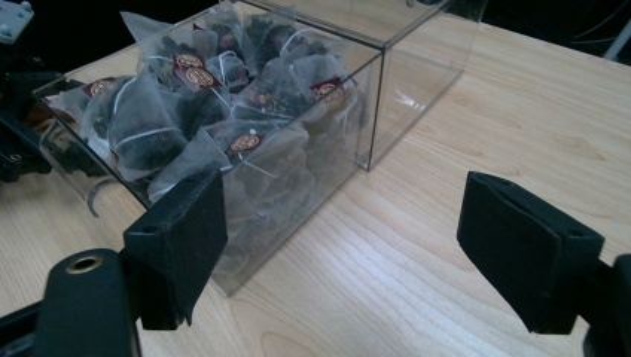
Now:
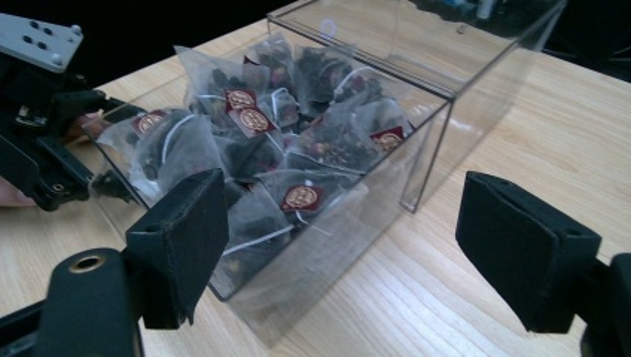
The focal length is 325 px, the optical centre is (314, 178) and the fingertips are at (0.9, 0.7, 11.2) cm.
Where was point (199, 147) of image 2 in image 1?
[147, 102]
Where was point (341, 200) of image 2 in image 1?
[276, 137]
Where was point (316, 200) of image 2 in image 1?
[257, 143]
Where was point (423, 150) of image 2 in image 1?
[367, 105]
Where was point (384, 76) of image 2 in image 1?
[325, 35]
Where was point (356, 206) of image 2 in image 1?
[299, 150]
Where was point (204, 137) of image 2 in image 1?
[150, 92]
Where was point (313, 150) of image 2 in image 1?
[256, 102]
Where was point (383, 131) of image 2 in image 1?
[322, 82]
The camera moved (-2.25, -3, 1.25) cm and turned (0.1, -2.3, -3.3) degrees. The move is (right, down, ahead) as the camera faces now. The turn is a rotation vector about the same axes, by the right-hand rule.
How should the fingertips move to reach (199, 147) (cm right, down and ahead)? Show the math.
Same point in image 1: (147, 102)
Lens distortion: small
Corrected for the turn = (147, 102) rotated by (-0.1, 2.3, 3.3) degrees = (168, 95)
Parallax in y = 95 − 147 = -52 px
Pixels from centre = 95 − 178 = -83 px
Depth = (focal length × move down − pixels from centre × move ahead) / parallax = (325 × (-3) − (-83) × 1.25) / (-52) = (-975 − (-103.75)) / (-52) = -871.25 / (-52) = 16.8 cm
Right of the camera = (x − centre x) × depth / focal length = (199 − 314) × 16.8 / 325 = -5.9 cm
Down from the camera = (y − centre y) × depth / focal length = (147 − 178) × 16.8 / 325 = -1.6 cm
From the fingertips = (right, down, depth) − fingertips = (-5.9, -1.6, 16.8) − (0.9, 0.7, 11.2) = (-6.8, -2.3, 5.6) cm
Would closing now pinch that exact spot? no
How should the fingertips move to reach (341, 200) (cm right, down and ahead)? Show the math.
Same point in image 1: (276, 137)
Lens distortion: small
Corrected for the turn = (276, 137) rotated by (-0.1, 2.3, 3.3) degrees = (292, 136)
Parallax in y = 136 − 200 = -64 px
Pixels from centre = 136 − 178 = -42 px
Depth = (focal length × move down − pixels from centre × move ahead) / parallax = (325 × (-3) − (-42) × 1.25) / (-64) = (-975 − (-52.5)) / (-64) = -922.5 / (-64) = 14.4 cm
Right of the camera = (x − centre x) × depth / focal length = (341 − 314) × 14.4 / 325 = 1.2 cm
Down from the camera = (y − centre y) × depth / focal length = (200 − 178) × 14.4 / 325 = 1.0 cm
From the fingertips = (right, down, depth) − fingertips = (1.2, 1.0, 14.4) − (0.9, 0.7, 11.2) = (0.3, 0.3, 3.2) cm
Would closing now pinch that exact spot? no
